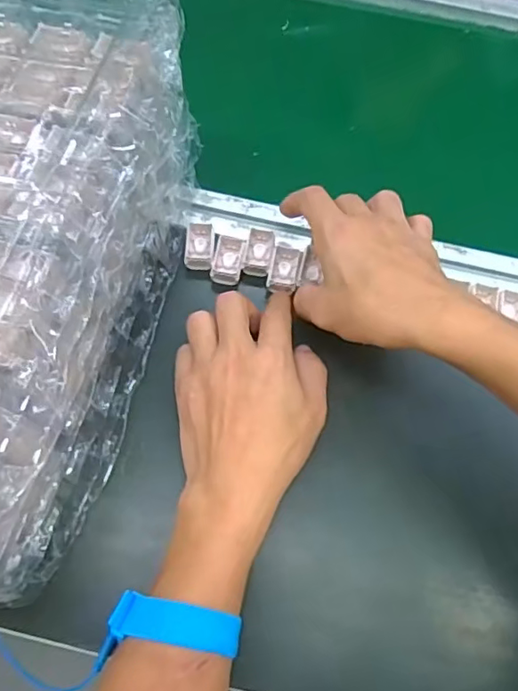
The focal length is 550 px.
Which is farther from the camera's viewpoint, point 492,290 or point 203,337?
point 492,290

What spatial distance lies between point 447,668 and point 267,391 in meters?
0.19

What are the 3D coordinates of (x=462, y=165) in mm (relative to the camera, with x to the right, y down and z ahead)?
(402, -356, 1094)

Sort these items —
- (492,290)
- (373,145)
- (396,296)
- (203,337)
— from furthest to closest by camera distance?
(373,145) → (492,290) → (203,337) → (396,296)

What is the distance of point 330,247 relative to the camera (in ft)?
1.13

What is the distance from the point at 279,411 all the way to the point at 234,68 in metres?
0.92

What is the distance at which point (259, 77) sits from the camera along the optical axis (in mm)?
1061

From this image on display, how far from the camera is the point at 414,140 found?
3.573 ft

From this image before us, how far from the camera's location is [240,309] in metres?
0.36

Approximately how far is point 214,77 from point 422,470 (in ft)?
3.03

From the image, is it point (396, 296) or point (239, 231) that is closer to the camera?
point (396, 296)

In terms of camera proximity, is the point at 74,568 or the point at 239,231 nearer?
the point at 74,568

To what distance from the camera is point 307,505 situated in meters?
0.36

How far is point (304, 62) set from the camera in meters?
1.04

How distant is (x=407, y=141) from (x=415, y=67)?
0.13m

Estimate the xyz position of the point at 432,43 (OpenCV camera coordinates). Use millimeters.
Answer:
(305, -533, 976)

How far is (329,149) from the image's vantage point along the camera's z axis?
1.13 metres

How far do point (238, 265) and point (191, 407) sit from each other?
0.12 metres

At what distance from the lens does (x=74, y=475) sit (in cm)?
32.4

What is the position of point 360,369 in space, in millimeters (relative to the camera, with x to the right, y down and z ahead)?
(72, 17, 390)

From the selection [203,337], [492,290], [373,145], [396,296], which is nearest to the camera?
[396,296]

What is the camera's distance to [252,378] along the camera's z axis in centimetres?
33.5

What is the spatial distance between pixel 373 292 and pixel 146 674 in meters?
0.23
